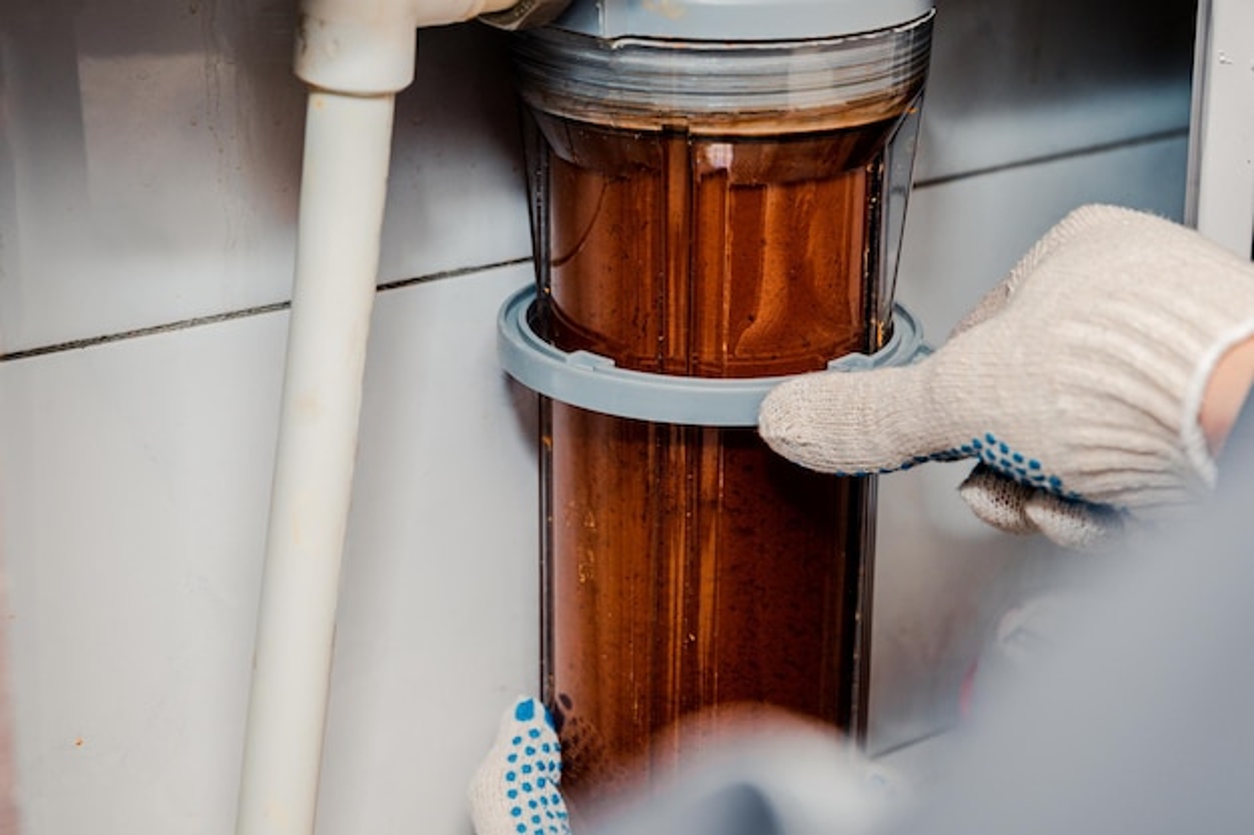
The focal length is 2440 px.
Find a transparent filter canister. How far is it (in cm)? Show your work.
Pixel: (714, 295)
Opposite edges: (666, 775), (732, 43)
Apparent size = √((732 - 666)² + (775 - 43)²) = 735 px
Real size ≈ 21.5 cm
Depth = focal length × real size / apparent size = 2440 × 21.5 / 735 = 71.4 cm
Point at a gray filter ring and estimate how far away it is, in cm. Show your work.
Pixel: (662, 391)
Opposite edges: (505, 371), (926, 355)
Apparent size = √((926 - 505)² + (371 - 355)²) = 421 px
Real size ≈ 11.9 cm
Depth = focal length × real size / apparent size = 2440 × 11.9 / 421 = 69.0 cm
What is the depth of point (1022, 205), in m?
0.882
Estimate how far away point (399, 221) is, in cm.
74.1
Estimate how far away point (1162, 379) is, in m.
0.580
